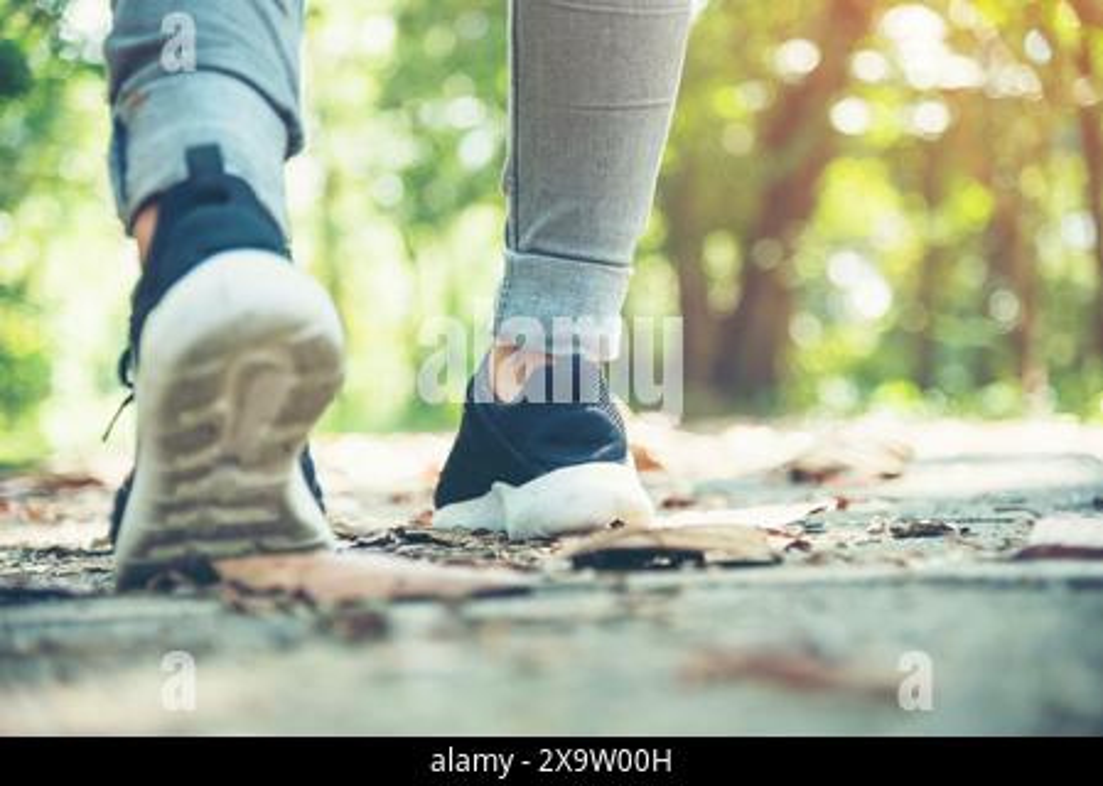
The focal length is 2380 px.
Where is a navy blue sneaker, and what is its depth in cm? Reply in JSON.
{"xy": [222, 386], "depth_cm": 116.3}
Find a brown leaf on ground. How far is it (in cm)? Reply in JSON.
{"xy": [362, 578], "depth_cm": 116.2}
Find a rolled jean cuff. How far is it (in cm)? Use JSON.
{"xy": [192, 126], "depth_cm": 124.5}
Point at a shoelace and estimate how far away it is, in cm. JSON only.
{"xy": [126, 384], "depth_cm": 135.7}
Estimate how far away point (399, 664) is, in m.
1.019
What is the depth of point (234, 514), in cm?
120.3
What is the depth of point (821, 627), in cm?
106.0
